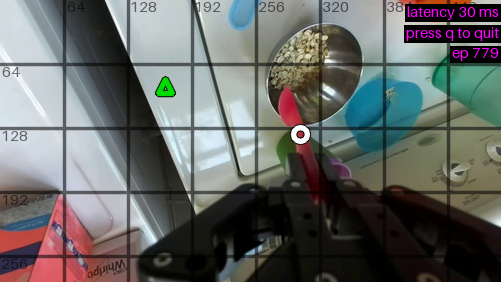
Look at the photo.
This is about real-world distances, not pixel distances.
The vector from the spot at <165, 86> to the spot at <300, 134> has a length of 9 inches.
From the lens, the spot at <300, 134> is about 7 inches away.
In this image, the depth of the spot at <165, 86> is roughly 13 inches.
